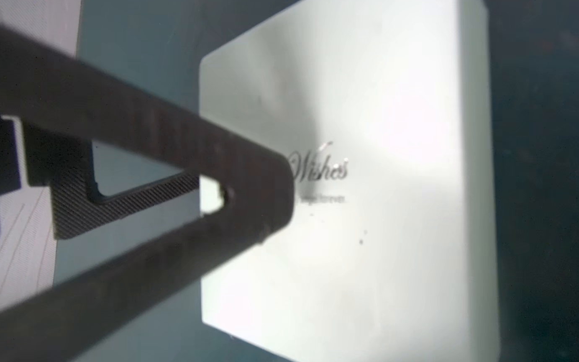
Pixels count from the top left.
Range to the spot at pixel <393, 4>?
approximately 6 cm
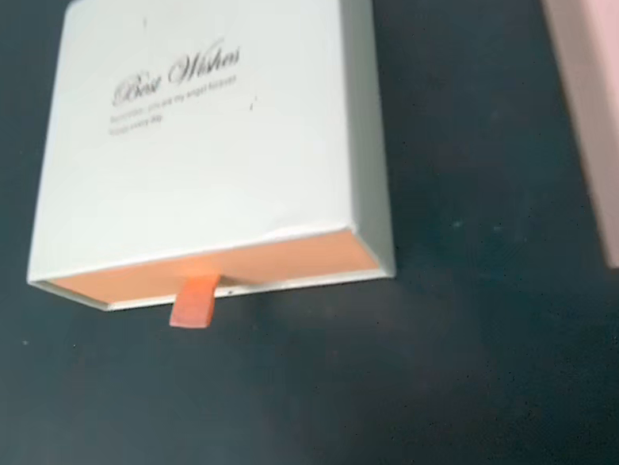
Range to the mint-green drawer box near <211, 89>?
approximately 13 cm
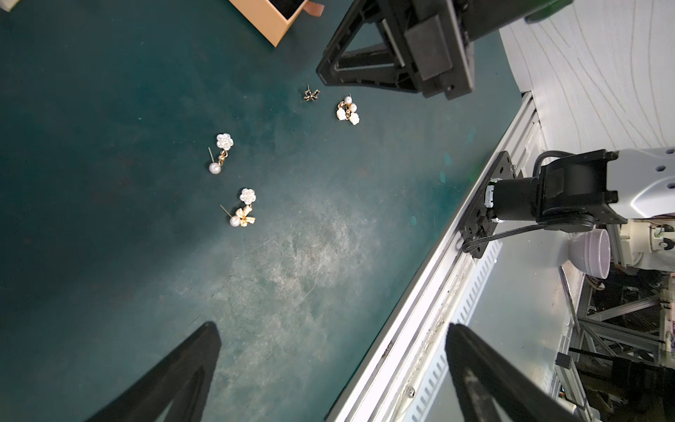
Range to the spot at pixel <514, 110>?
approximately 48 cm
